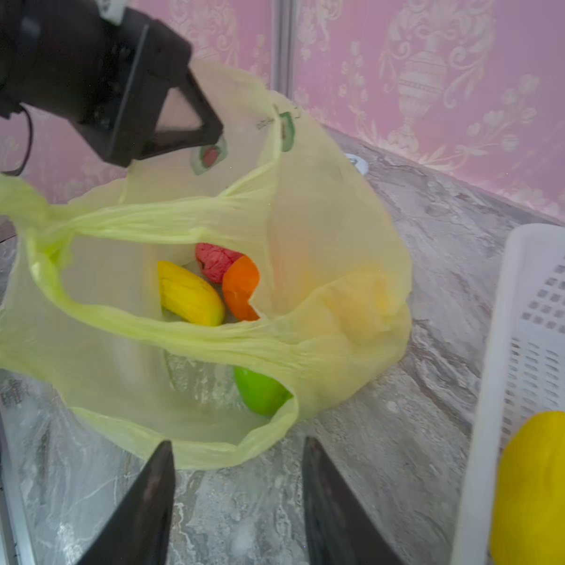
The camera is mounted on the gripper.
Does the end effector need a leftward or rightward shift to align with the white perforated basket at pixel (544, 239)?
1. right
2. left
1
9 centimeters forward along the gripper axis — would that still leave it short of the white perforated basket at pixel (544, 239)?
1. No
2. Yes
2
